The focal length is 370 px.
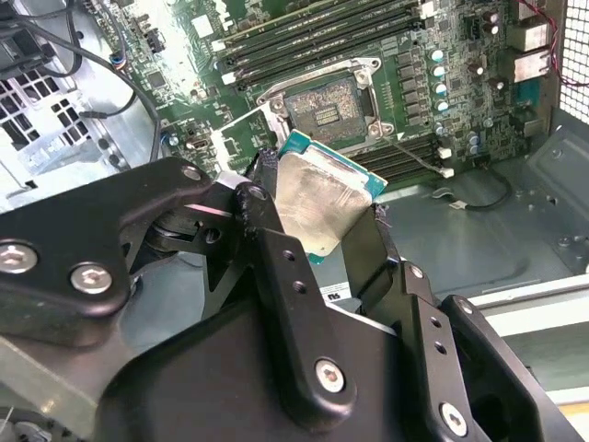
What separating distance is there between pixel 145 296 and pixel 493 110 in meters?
0.353

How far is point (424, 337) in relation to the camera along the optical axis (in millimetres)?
85

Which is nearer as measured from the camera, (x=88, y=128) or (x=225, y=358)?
(x=225, y=358)

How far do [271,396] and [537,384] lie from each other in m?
0.072

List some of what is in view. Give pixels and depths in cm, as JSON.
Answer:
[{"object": "cpu", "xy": [314, 197], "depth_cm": 14.5}]

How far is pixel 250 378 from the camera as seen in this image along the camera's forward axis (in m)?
0.062

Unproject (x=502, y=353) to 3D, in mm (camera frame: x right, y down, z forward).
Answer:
(56, 36, 96)

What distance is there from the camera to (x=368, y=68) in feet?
0.926

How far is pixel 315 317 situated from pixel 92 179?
23.7cm

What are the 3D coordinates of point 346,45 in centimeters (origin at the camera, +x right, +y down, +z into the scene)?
(4.1, -13.1, 27.4)

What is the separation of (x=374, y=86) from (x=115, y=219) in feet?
0.862

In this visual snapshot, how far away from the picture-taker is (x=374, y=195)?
0.489 ft

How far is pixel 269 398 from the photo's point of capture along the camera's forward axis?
61mm

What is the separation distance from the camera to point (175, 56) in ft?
0.926

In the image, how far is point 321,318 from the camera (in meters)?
0.074

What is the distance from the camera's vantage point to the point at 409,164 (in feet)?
1.078

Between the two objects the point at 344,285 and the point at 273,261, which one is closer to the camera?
the point at 273,261

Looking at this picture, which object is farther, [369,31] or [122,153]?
[122,153]
